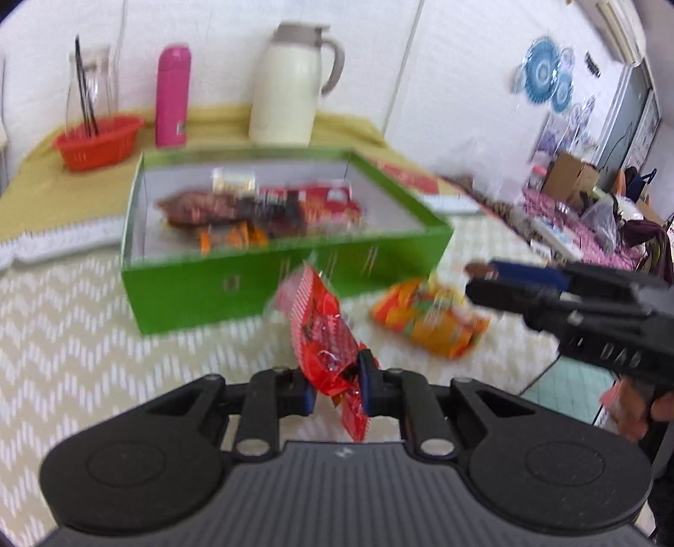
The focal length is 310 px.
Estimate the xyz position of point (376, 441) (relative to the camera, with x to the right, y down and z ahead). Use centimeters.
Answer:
(1.9, 10.3, 18.1)

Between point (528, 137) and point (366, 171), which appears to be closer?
point (366, 171)

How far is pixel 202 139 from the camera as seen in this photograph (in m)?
0.525

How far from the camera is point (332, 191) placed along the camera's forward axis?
0.409 m

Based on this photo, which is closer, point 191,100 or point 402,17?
point 191,100

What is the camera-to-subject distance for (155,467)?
4.4 cm

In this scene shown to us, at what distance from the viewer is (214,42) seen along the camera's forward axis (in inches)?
17.41

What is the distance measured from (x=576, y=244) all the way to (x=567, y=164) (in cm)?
61.1

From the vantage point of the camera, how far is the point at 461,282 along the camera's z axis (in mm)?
342

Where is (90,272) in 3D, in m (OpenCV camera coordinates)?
(-0.237, -0.007, 0.219)

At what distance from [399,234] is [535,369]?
0.191 meters

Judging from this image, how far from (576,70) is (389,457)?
1.705m

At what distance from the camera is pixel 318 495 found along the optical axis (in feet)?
0.149

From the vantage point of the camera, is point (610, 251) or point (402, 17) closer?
point (402, 17)

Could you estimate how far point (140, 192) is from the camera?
26.2cm

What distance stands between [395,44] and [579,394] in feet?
2.639

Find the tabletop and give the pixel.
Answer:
(63, 319)

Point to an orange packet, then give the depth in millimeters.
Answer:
(429, 322), 249 millimeters

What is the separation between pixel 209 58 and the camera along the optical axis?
18.21 inches

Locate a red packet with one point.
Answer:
(322, 336)
